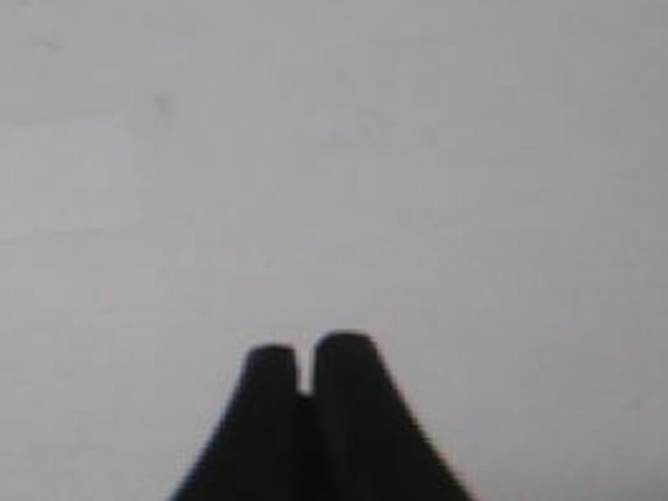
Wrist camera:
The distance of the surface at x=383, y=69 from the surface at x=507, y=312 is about 7.0 centimeters.
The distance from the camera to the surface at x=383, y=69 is 32.2 centimeters.
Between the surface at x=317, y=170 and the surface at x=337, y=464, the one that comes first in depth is the surface at x=337, y=464.
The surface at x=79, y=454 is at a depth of 30.3 centimeters.
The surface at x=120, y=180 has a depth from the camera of 31.8 centimeters.
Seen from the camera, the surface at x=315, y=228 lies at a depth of 31.4 centimeters.
